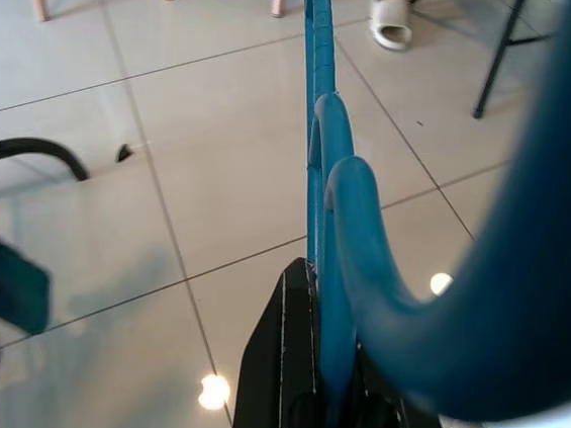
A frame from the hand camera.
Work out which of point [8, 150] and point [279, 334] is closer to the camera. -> point [279, 334]
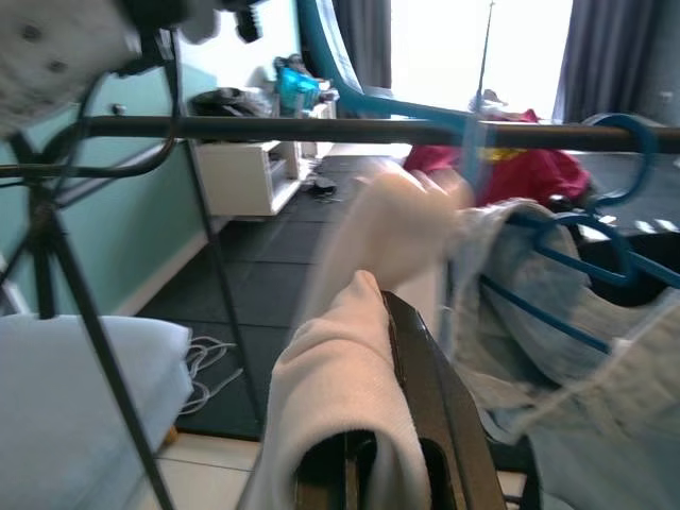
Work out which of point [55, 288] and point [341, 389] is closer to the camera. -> point [341, 389]
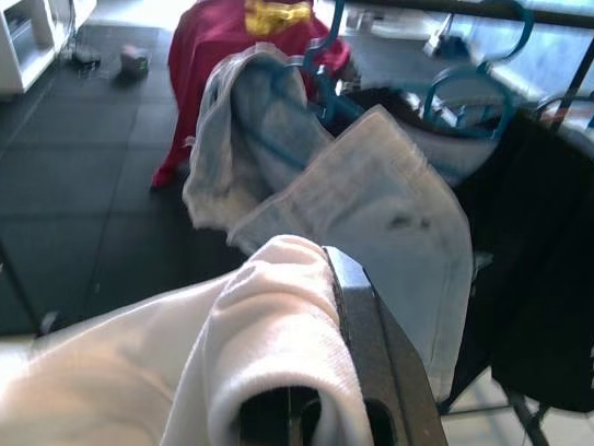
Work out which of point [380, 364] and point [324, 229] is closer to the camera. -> point [380, 364]
